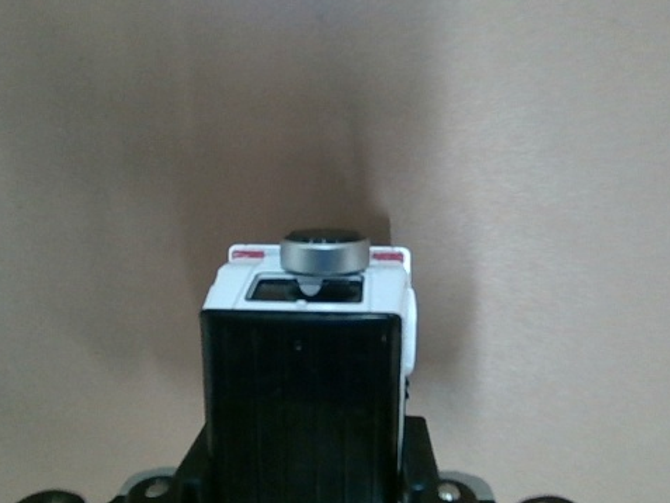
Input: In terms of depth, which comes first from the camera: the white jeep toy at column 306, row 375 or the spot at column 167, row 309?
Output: Comparing the white jeep toy at column 306, row 375 and the spot at column 167, row 309, the smaller distance from the camera belongs to the white jeep toy at column 306, row 375.
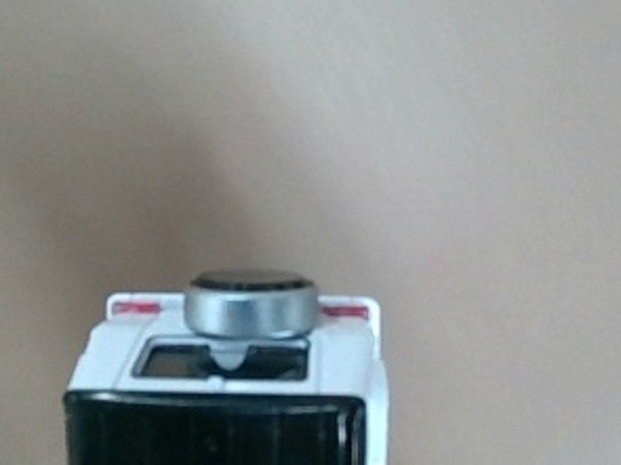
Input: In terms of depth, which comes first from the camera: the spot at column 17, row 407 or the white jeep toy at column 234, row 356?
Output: Comparing the spot at column 17, row 407 and the white jeep toy at column 234, row 356, the smaller distance from the camera belongs to the white jeep toy at column 234, row 356.
